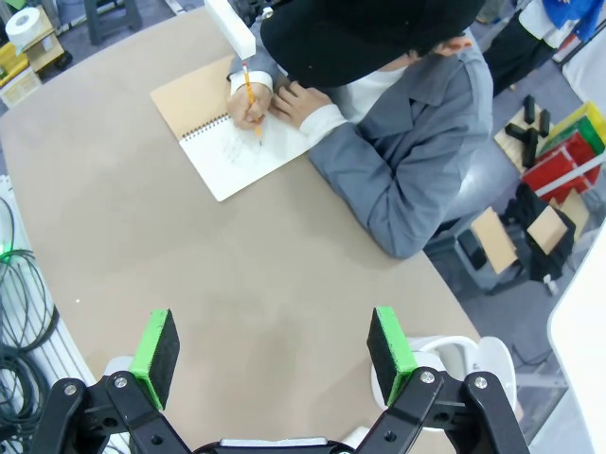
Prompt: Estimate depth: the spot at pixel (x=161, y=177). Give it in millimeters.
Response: 555 mm.

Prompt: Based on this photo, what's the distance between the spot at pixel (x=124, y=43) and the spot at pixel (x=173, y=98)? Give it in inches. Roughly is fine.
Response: 9 in.

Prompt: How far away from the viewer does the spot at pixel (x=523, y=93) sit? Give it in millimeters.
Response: 2186 mm.

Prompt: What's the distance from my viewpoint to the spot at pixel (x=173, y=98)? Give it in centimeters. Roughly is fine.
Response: 60 cm.

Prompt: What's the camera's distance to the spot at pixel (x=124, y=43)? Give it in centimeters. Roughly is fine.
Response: 62 cm.

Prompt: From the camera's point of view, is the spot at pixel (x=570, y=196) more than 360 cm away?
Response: No.

